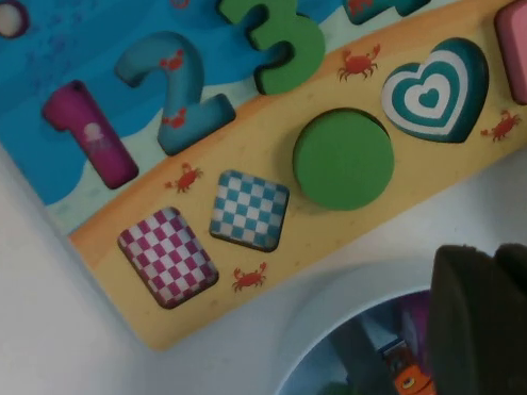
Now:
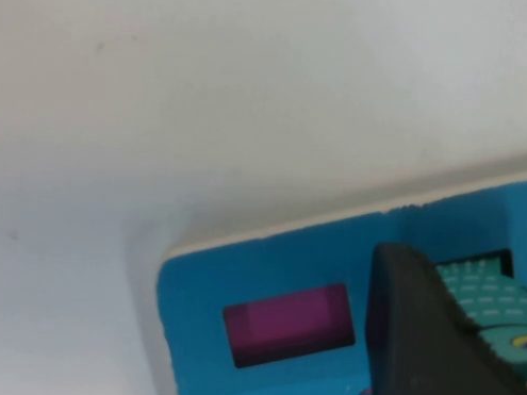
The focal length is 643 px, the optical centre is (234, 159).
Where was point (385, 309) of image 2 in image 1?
on the gripper
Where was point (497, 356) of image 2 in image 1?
on the gripper
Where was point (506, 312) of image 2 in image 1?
on the gripper
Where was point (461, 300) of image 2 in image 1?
on the gripper
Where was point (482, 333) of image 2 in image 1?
on the gripper
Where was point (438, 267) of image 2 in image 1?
on the gripper
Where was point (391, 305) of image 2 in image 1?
on the gripper
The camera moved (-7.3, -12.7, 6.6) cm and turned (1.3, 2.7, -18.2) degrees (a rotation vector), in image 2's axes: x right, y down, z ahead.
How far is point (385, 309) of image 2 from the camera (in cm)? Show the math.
Match in image 1: it moves with the camera, so can't triangulate
Depth ≈ 10.2 cm
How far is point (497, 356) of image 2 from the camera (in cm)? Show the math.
Match in image 1: it moves with the camera, so can't triangulate
Depth ≈ 7.8 cm
